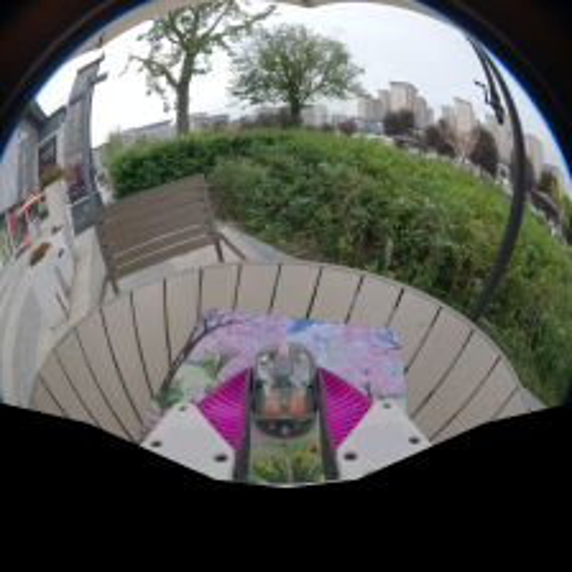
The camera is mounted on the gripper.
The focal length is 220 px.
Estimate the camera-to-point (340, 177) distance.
1622 millimetres
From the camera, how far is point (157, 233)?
734 millimetres
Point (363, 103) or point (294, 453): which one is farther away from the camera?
point (363, 103)
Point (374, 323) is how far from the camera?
286 millimetres
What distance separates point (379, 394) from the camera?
200 millimetres
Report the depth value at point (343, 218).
1621 millimetres
